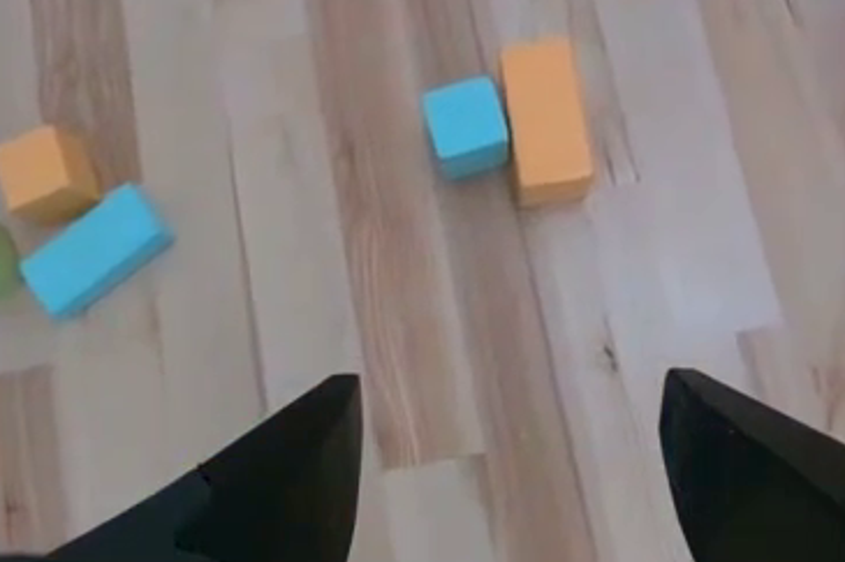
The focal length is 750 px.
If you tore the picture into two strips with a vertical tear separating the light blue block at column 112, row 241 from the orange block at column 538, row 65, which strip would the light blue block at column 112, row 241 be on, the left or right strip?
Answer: Left.
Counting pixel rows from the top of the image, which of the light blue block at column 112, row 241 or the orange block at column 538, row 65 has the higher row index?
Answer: The light blue block.
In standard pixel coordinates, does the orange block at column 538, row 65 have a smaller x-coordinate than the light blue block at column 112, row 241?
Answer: No.
